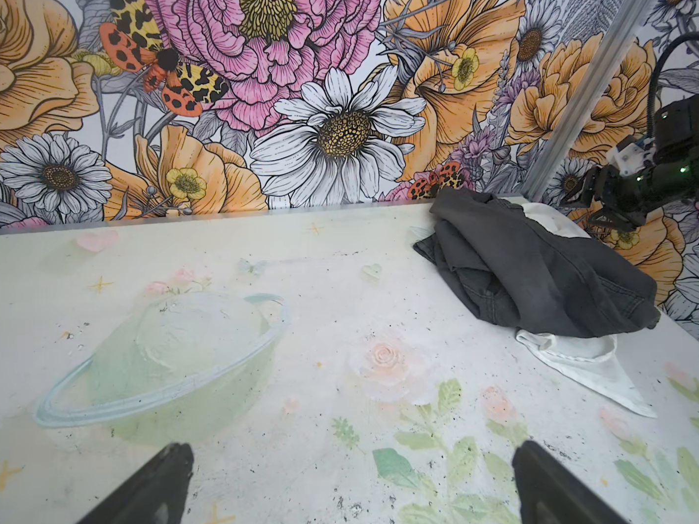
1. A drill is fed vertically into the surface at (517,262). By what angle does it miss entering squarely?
Approx. 22°.
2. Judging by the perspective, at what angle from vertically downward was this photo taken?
Approx. 50°.
